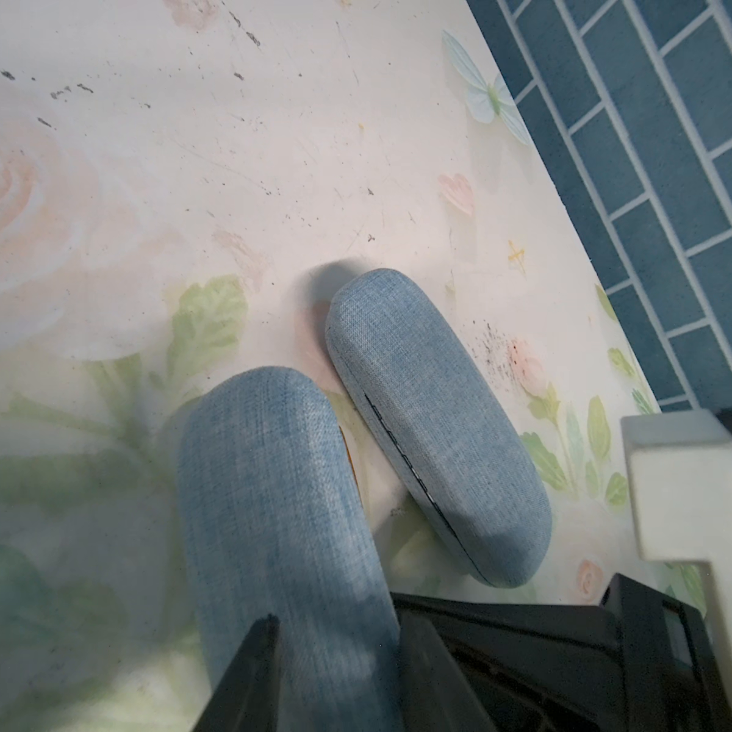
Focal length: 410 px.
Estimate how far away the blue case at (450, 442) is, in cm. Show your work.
True size ≈ 15.2 cm
Endpoints: (350, 282), (533, 573)
Size in pixels = √((533 - 350)² + (573 - 282)²) = 344 px
Depth = focal length · true size / size in pixels = 410 · 15.2 / 344 = 18.1 cm
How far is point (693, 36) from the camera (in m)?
0.336
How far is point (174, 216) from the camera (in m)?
0.180
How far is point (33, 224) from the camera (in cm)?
15.0
